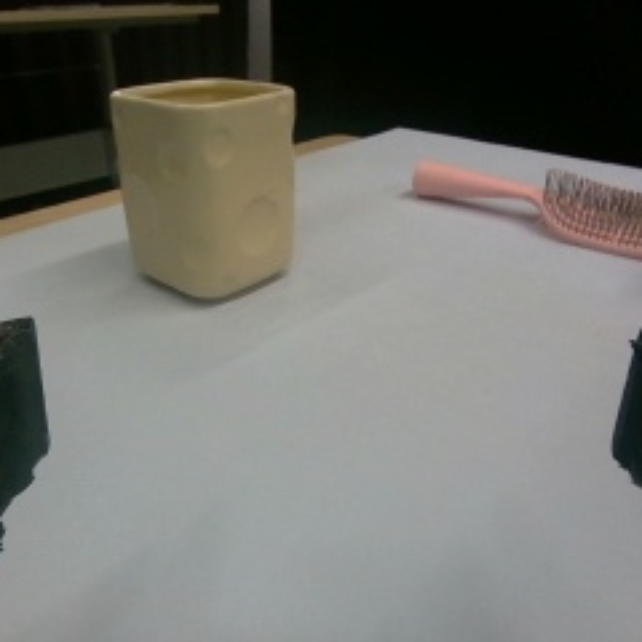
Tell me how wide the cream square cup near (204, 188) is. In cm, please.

9.8

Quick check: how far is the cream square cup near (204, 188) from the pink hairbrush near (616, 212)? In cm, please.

31.1

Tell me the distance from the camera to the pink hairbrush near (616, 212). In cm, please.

42.1

